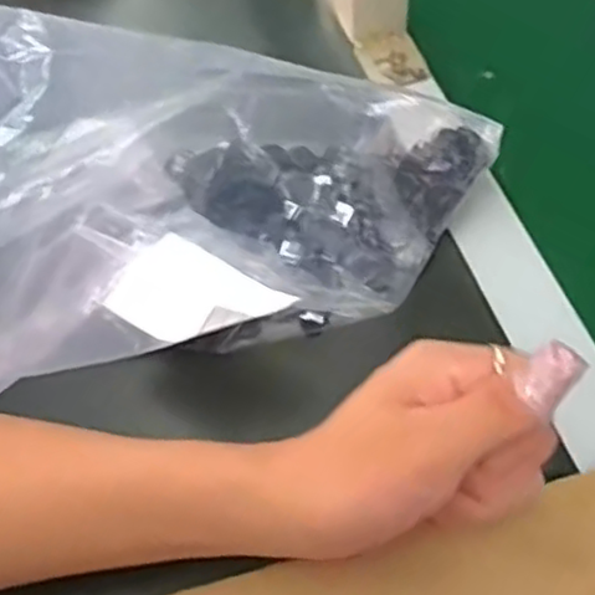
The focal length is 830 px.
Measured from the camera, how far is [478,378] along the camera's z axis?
0.992 feet

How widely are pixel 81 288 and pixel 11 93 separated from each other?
0.115 metres

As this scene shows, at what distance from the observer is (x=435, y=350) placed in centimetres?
31.5

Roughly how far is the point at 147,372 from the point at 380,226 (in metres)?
0.144

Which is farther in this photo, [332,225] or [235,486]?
[332,225]

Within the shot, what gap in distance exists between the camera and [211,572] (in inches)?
13.24

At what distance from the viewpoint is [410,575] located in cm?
33.5

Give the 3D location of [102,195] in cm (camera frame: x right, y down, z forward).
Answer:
(-10.1, -5.3, 42.8)

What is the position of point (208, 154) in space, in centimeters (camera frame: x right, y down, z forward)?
(-5.3, -8.4, 48.7)

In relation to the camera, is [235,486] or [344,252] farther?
[344,252]

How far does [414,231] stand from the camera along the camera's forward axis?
43.4cm

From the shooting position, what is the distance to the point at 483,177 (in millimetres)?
446

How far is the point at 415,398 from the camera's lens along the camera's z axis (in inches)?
11.80

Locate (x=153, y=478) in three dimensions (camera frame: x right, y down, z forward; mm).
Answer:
(-56, 71, 324)

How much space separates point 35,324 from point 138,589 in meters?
0.137

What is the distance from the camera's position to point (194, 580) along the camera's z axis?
33.7 centimetres

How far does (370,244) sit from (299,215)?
44mm

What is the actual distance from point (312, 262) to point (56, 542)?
0.186 metres

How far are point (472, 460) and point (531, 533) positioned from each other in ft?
0.220

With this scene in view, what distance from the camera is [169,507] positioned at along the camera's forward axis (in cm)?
32.4
